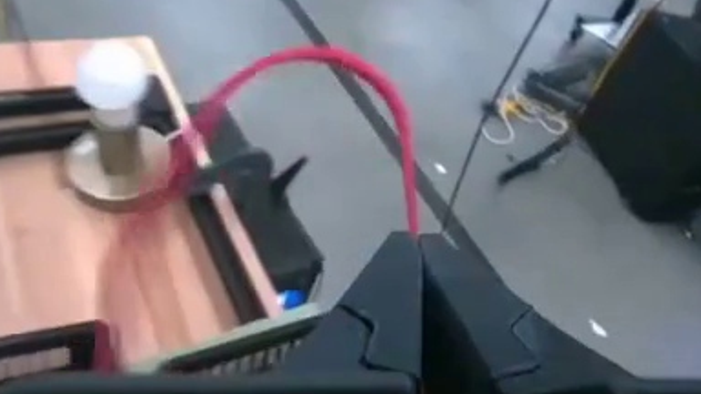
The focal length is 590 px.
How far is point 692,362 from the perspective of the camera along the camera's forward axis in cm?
175.3

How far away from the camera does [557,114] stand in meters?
2.503

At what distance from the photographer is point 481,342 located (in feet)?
0.225

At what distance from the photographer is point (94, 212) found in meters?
0.549

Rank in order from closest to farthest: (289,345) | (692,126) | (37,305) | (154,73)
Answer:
(289,345)
(37,305)
(154,73)
(692,126)

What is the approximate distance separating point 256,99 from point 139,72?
1.627m

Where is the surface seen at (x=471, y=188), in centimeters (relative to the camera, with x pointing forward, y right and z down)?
(204.4, 42.0, -3.0)

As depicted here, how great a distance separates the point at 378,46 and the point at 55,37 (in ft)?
4.135

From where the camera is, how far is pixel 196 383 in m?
0.038

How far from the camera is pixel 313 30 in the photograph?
8.230 feet

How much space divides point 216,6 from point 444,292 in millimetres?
2579

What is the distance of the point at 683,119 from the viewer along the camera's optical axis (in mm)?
1971

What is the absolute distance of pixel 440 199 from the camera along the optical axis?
6.445ft

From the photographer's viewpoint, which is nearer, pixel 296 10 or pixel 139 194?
pixel 139 194

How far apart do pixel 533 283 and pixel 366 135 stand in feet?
2.493

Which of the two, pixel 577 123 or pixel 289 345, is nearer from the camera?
pixel 289 345

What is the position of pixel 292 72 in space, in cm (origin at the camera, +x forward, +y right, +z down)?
(225.8, -22.0, -48.2)

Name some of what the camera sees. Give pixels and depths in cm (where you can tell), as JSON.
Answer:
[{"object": "post", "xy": [115, 97], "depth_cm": 48.8}, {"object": "red band", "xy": [318, 55]}]
